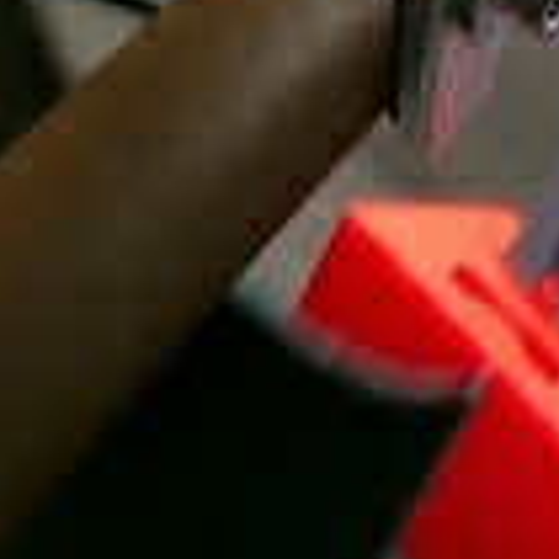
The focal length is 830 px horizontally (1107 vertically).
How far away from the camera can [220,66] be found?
11.8cm

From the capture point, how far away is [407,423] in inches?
4.75

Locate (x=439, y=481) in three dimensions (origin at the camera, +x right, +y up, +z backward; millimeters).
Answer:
(45, -42, -235)

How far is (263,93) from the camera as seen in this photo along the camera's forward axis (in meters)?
0.118

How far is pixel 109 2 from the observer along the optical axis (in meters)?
0.432

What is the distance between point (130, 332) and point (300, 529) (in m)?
0.036

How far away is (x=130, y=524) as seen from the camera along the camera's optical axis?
5.61 inches

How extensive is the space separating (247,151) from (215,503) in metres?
0.044

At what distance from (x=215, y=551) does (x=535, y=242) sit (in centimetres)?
21.7

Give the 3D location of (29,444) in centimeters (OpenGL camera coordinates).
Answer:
(-3.2, -1.5, -10.8)

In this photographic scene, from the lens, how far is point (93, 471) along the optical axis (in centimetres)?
14.6

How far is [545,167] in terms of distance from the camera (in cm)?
52.7

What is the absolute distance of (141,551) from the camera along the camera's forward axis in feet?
0.465

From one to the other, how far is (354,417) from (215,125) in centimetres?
3.8

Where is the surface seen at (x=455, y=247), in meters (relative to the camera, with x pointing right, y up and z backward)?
(0.063, 0.009, -0.294)

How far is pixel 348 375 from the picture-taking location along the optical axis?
12.4 cm

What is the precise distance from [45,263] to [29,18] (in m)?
0.060
